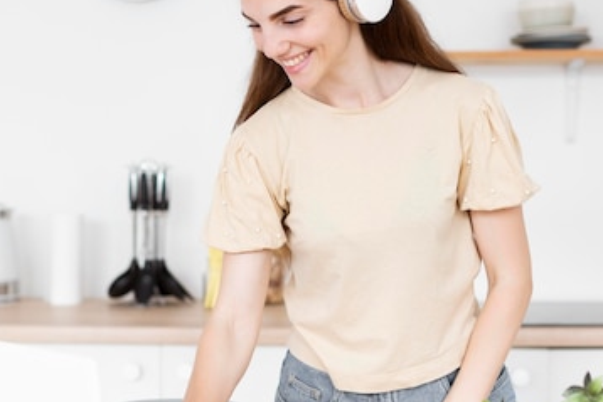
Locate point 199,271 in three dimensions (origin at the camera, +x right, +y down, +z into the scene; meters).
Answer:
(-0.27, 0.19, 3.68)

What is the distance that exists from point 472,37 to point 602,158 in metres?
0.47

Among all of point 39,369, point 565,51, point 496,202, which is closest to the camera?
point 39,369

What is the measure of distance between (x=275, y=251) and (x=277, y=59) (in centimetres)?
32

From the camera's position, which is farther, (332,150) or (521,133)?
(521,133)

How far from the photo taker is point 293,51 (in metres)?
1.89

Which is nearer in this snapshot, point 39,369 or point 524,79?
point 39,369

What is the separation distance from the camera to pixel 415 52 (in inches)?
81.6

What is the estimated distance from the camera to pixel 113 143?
3.69 meters

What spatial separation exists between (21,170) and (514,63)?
1348mm

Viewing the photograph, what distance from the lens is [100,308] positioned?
347cm

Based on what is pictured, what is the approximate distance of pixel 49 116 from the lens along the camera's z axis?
3.69 m

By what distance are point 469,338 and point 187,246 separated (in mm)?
1730

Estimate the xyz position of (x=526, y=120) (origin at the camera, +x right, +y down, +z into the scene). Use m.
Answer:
(0.59, -0.21, 3.58)

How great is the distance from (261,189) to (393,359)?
0.32 meters

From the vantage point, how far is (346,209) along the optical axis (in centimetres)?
199

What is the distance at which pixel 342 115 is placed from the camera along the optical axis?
6.65 ft

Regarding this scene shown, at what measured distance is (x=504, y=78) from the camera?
3.58 metres

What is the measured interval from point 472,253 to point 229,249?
1.19ft

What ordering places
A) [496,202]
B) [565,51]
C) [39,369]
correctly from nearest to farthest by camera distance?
[39,369], [496,202], [565,51]

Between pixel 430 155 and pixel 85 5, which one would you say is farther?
pixel 85 5

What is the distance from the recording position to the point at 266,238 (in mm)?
2007

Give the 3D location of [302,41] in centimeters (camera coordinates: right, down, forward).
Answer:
(0, -22, 188)
